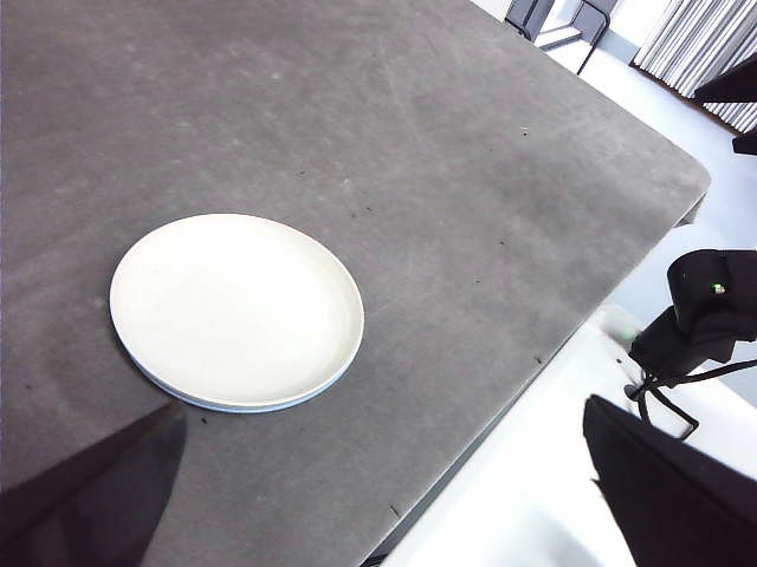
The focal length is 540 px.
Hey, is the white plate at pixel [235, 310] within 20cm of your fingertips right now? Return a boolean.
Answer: False
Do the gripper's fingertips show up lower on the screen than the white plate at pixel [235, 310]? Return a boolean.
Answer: True
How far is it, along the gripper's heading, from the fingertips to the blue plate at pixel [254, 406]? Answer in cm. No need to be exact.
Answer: 25
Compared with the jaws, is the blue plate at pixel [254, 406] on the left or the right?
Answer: left
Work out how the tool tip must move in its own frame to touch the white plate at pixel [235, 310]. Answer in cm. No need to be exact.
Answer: left: 14, down: 12, forward: 33
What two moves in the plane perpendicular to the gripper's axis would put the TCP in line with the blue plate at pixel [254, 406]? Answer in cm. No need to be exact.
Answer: left: 10, down: 16
